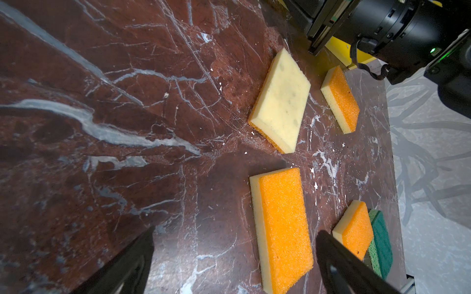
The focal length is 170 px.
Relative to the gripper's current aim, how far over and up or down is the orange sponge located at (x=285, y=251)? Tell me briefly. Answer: Move 2.2 in right and 3.5 in down to align with the orange sponge located at (x=285, y=251).
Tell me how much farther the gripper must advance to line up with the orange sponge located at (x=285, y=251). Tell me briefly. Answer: 2.0 in in the pointing direction.
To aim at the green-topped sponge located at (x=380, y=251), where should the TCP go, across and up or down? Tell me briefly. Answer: Jog 12.2 in right and 10.0 in down.
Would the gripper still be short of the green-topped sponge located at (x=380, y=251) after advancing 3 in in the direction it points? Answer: Yep.
